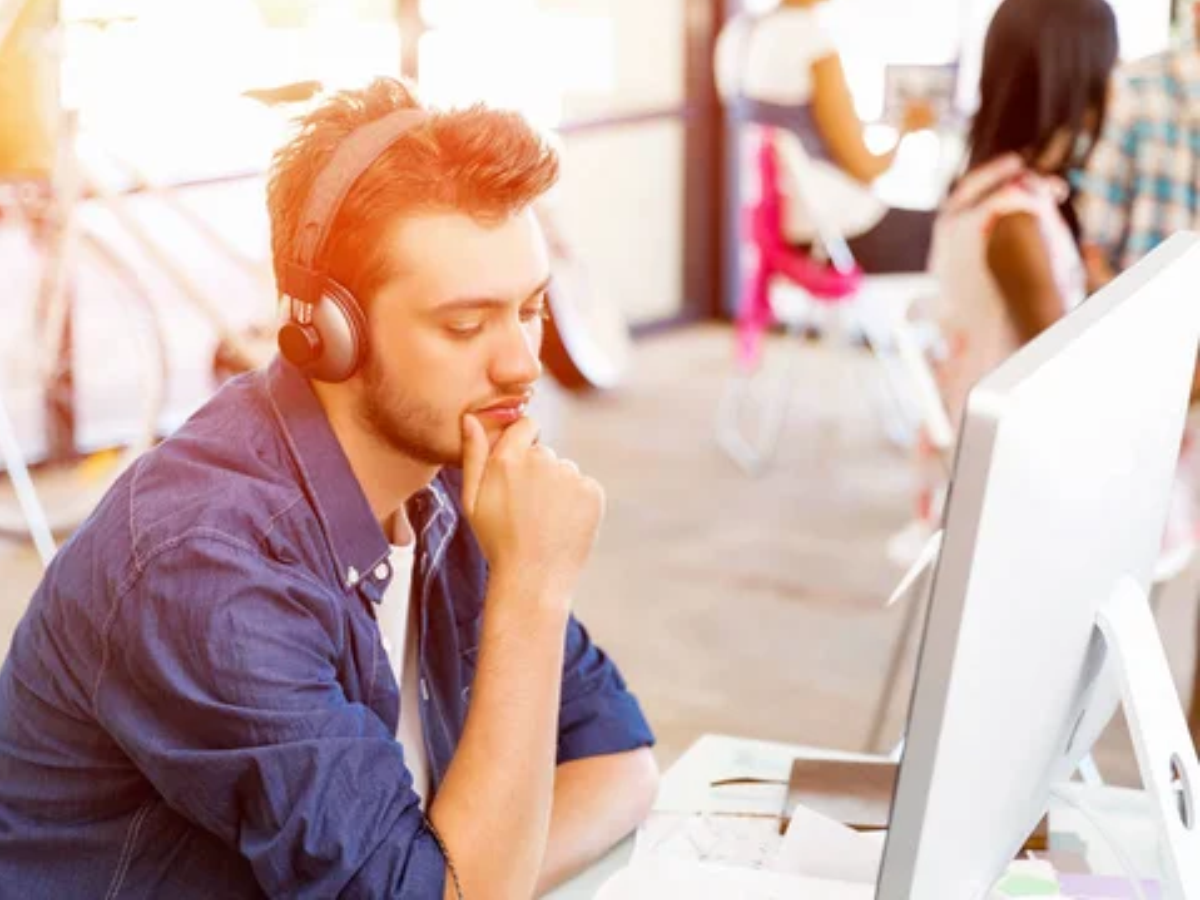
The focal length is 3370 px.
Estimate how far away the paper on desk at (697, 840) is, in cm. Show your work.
Edge pixels: (636, 835), (779, 843)
True size ≈ 10.4 cm
Size in the image = √((779 − 636)² + (843 − 835)²) = 143 px
Depth = focal length × true size / size in the image = 3370 × 10.4 / 143 = 245.1 cm
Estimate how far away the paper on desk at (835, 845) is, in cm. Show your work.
Edge pixels: (782, 836), (878, 869)
True size ≈ 7.1 cm
Size in the image = √((878 − 782)² + (869 − 836)²) = 102 px
Depth = focal length × true size / size in the image = 3370 × 7.1 / 102 = 234.6 cm
